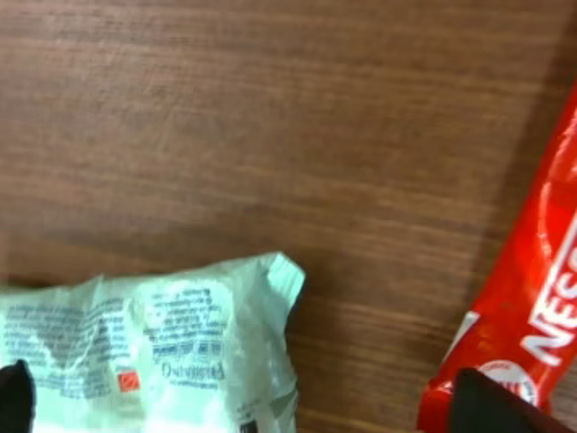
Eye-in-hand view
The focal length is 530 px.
Under 3 in from my fingertips to the pale green packet seen at (153, 349)? True or false?
True
